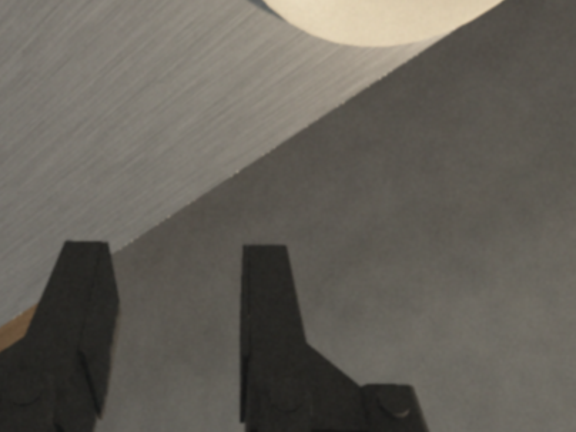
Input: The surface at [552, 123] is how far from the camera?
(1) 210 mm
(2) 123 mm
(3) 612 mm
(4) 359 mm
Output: (3) 612 mm
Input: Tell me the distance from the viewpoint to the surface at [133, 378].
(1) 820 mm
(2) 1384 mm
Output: (1) 820 mm
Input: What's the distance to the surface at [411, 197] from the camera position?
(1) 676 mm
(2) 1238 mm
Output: (1) 676 mm
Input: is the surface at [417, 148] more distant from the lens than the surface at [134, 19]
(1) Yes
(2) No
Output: (1) Yes
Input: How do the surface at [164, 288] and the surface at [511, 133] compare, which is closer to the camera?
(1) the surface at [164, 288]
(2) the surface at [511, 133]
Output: (2) the surface at [511, 133]
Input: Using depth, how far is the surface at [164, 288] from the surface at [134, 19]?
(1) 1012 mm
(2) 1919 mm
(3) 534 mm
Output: (3) 534 mm
